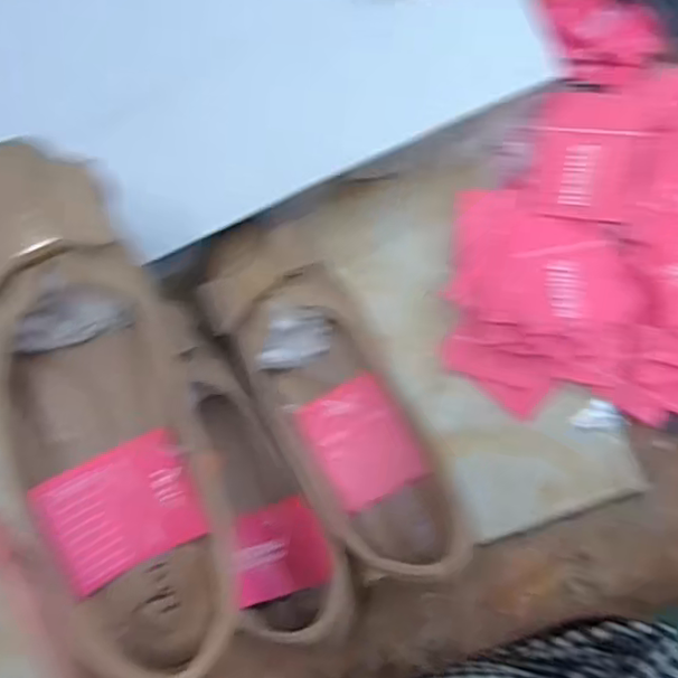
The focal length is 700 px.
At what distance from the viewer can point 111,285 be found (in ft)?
1.031

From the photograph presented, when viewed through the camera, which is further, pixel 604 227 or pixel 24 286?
pixel 604 227

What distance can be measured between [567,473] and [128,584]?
0.271 m

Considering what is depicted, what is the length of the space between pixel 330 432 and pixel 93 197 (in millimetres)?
215

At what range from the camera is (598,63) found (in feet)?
1.585

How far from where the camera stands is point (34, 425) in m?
0.312

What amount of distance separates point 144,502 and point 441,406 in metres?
0.202

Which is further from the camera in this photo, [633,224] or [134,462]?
[633,224]

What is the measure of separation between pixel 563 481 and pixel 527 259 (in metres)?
0.139

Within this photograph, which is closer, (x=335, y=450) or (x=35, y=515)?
(x=35, y=515)

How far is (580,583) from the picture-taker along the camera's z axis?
0.439 metres

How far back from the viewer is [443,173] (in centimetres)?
47.7

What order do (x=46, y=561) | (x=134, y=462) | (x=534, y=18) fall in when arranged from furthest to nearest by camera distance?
(x=534, y=18)
(x=134, y=462)
(x=46, y=561)

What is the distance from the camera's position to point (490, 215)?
46.2 cm

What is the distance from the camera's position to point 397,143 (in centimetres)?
43.3

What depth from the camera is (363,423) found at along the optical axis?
450 mm

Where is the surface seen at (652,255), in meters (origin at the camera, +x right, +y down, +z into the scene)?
(0.181, -0.047, 0.437)

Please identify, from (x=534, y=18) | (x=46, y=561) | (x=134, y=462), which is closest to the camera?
(x=46, y=561)

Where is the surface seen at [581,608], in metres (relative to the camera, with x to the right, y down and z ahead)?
(0.147, 0.167, 0.440)

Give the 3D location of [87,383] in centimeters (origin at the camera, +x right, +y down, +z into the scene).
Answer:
(-11.9, 2.1, 32.1)

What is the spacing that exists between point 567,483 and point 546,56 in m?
0.253

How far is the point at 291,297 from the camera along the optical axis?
0.436 m

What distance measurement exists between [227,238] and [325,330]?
3.34 inches
